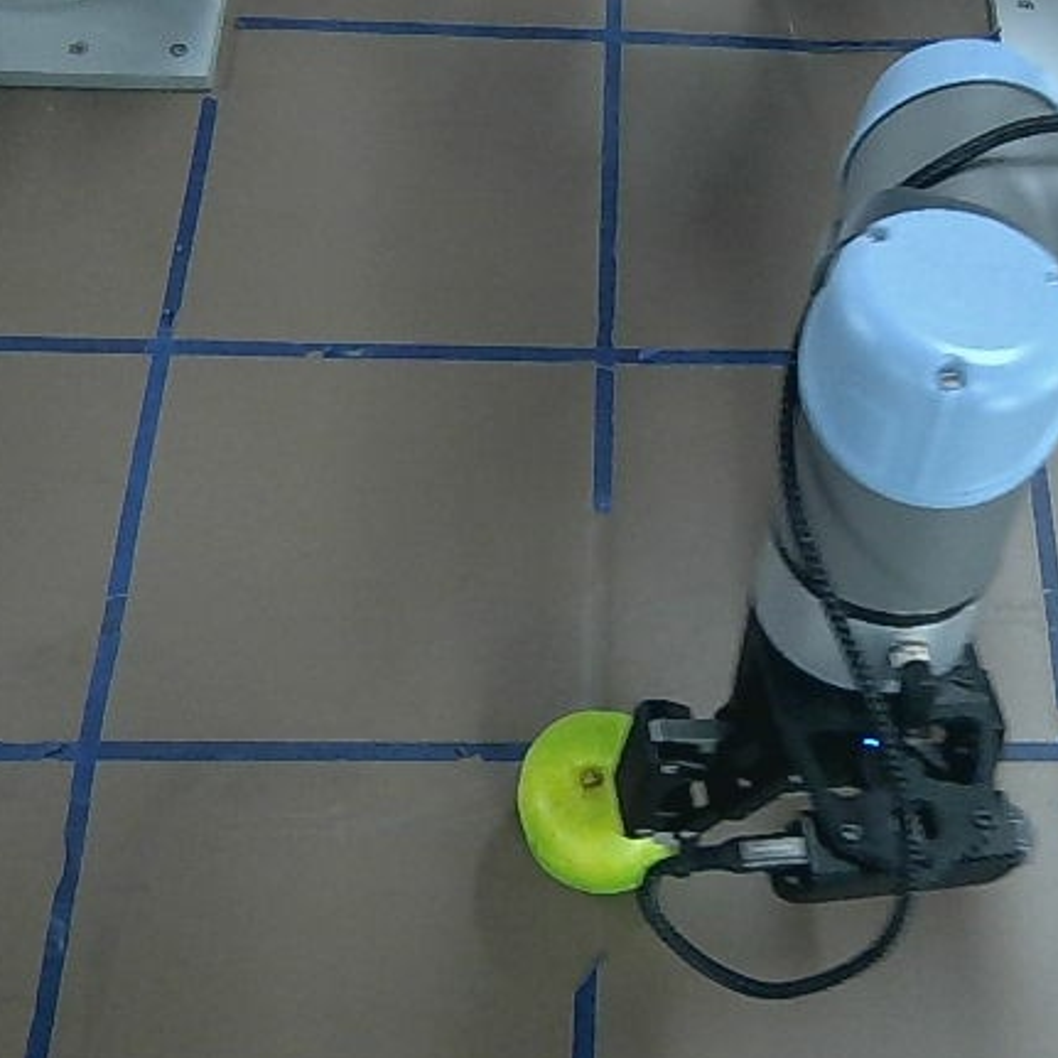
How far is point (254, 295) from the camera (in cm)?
98.6
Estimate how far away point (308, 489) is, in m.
0.92
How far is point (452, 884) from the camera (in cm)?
81.6
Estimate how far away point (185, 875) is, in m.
0.82
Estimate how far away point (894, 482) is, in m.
0.48
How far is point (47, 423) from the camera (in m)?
0.94
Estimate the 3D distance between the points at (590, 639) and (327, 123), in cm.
38.3
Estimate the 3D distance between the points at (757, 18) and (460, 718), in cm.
51.0
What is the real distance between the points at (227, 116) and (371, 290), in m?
0.16
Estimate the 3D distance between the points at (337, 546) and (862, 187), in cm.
45.0
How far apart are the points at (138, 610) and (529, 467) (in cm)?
21.5
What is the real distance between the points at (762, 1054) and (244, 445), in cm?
42.7
